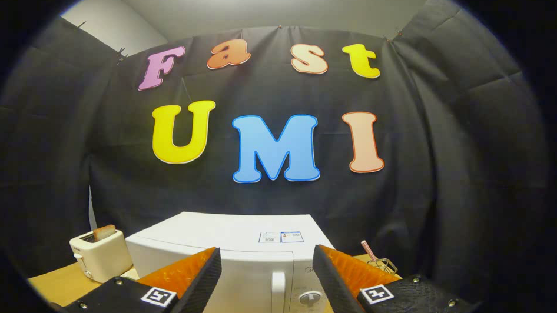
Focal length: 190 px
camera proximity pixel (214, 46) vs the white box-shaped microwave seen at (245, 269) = the white box-shaped microwave seen at (245, 269)
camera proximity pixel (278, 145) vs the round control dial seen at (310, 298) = the round control dial seen at (310, 298)
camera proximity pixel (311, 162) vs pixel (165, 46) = pixel (311, 162)
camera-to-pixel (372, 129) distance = 77.9 cm
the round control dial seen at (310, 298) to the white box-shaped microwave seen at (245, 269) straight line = 13.4 cm
